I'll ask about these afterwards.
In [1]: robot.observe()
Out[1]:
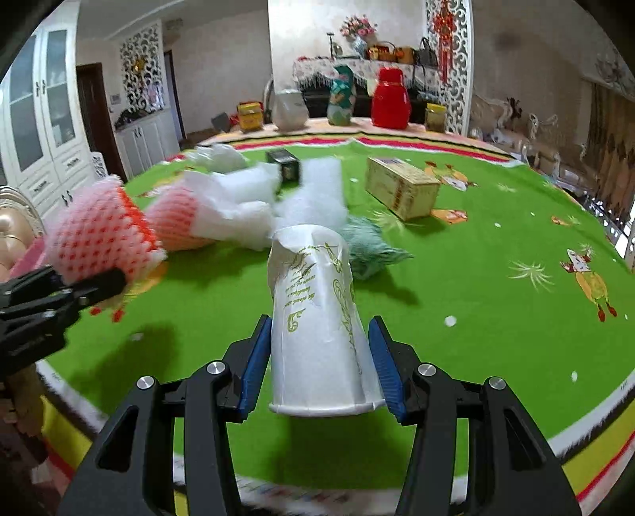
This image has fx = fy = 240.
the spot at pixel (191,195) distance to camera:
0.217 m
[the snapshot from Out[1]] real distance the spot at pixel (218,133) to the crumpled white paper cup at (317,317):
4.310 m
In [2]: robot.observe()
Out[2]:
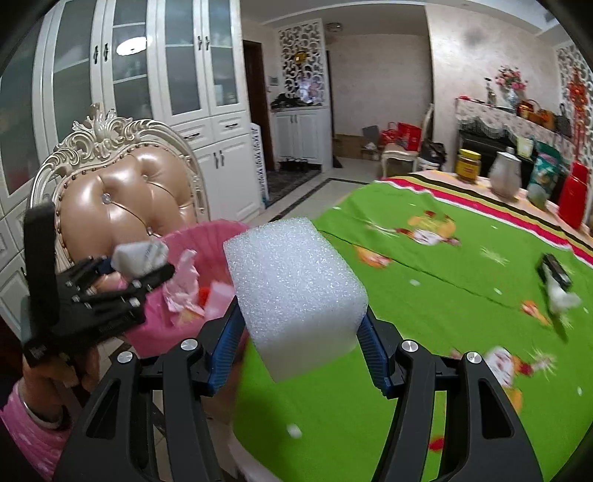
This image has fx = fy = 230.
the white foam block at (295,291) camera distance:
0.094 m
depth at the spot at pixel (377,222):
0.416 m
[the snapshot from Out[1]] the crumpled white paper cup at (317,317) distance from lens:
0.089 m
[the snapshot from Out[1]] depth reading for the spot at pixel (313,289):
0.095 m
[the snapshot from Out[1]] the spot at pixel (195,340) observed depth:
0.170 m
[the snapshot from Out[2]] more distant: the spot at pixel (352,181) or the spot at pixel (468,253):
the spot at pixel (352,181)
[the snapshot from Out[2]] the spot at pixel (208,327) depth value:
0.084 m
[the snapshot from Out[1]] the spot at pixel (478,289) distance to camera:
0.198 m
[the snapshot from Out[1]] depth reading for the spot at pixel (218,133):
3.417 m
